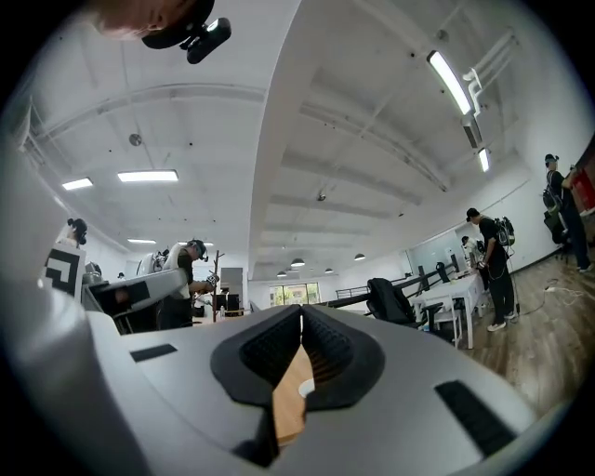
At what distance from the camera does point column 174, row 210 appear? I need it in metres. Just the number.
3.561
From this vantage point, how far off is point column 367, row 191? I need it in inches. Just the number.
151.0
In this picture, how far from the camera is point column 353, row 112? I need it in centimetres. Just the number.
165.9
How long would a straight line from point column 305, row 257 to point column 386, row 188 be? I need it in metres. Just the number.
4.977
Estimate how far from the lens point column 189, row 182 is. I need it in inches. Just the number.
109.8
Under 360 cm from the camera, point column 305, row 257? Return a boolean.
False
